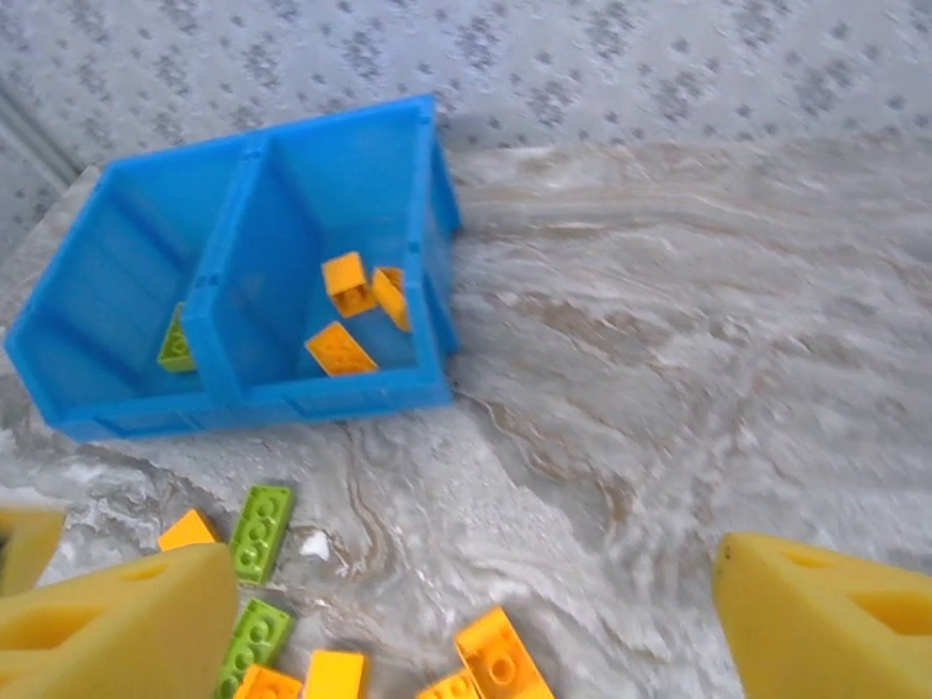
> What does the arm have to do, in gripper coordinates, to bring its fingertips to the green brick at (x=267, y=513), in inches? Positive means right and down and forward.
(-5.5, 7.8, 9.4)
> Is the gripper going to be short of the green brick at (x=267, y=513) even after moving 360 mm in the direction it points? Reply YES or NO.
NO.
